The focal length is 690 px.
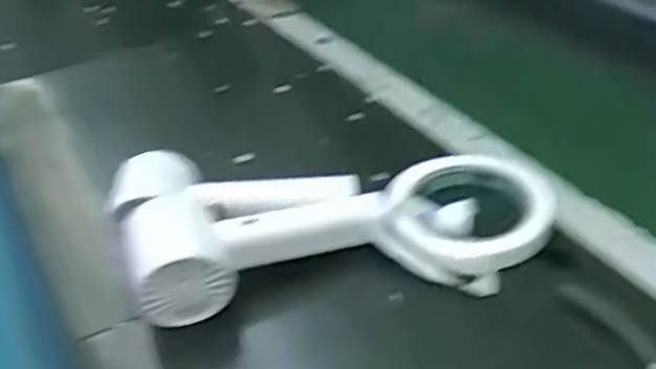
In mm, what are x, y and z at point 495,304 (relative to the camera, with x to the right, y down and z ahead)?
(98, 70, 401)

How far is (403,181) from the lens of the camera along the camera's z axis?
47.8 cm

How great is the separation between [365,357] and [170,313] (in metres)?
0.113

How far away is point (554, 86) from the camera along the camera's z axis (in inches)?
30.38

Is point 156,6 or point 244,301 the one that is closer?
point 244,301

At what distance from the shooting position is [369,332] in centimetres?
38.5

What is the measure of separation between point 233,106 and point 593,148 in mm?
436

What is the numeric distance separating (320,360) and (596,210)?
0.217 meters

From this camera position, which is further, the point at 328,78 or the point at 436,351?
the point at 328,78

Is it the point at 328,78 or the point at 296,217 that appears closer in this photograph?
the point at 296,217

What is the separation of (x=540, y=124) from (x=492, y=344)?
1.529 feet

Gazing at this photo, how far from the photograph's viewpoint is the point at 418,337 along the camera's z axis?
0.384 meters

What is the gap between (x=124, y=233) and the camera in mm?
422

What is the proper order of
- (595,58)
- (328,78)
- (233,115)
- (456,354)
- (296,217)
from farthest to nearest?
(233,115) > (595,58) > (328,78) > (296,217) > (456,354)

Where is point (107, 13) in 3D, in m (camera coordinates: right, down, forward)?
(-0.250, -0.194, 0.779)

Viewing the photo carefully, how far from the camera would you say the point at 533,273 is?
0.413 meters

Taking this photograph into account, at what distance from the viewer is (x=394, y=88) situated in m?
0.633

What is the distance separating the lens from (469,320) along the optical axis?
393 mm

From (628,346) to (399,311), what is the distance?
4.79 inches

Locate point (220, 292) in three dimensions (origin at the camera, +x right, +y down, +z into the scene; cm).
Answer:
(-6.1, 6.2, 39.2)

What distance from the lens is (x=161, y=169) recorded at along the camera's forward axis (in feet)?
1.492

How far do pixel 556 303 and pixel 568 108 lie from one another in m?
0.437

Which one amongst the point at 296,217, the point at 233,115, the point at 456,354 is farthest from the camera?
the point at 233,115
